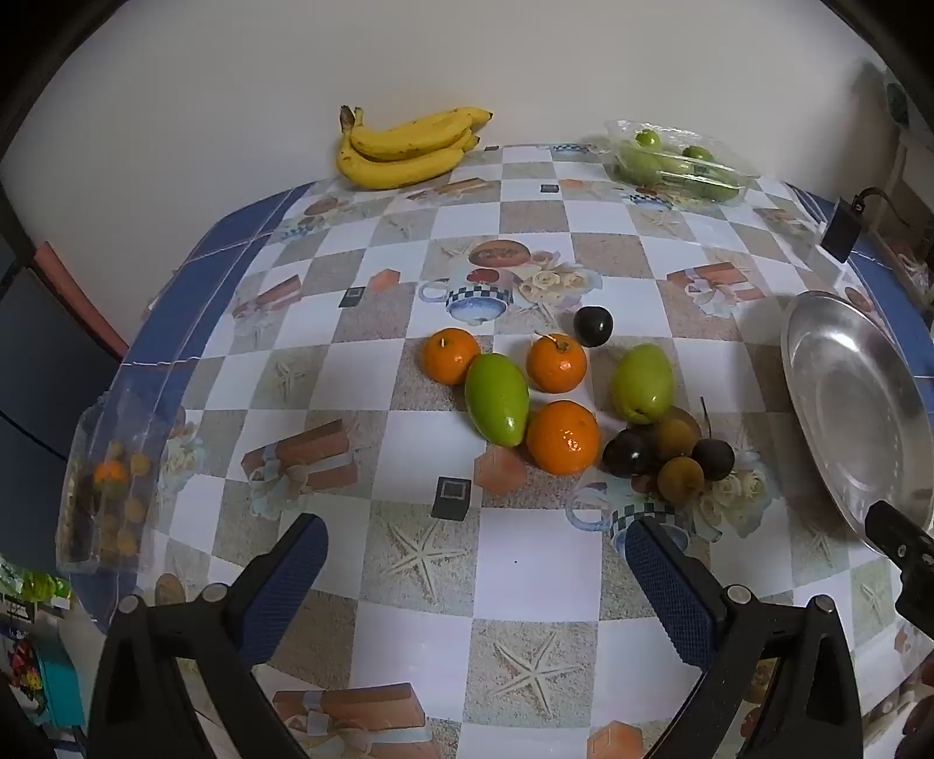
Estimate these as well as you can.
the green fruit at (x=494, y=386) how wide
3.4 cm
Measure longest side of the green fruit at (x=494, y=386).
5.1 cm
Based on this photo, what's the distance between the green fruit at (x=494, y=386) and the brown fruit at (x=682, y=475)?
11.2 cm
